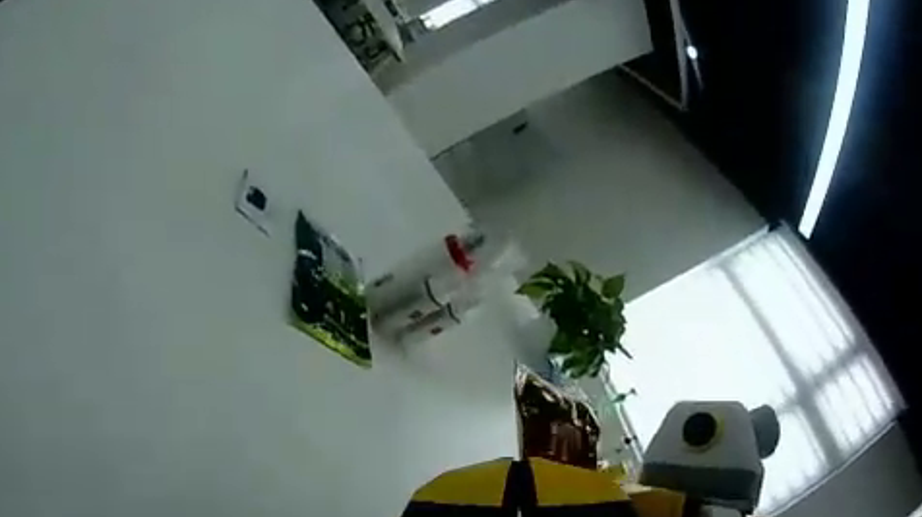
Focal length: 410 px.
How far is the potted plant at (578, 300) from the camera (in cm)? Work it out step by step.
Real size: about 31.5 cm
Endpoints: (562, 267), (606, 353)
Size in the image = sqrt((606 - 562)^2 + (353 - 267)^2) = 97 px
Depth = focal length * real size / size in the image = 410 * 31.5 / 97 = 133.1 cm
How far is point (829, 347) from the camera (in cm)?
216.8
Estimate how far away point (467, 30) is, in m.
2.709
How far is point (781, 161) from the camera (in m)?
2.654
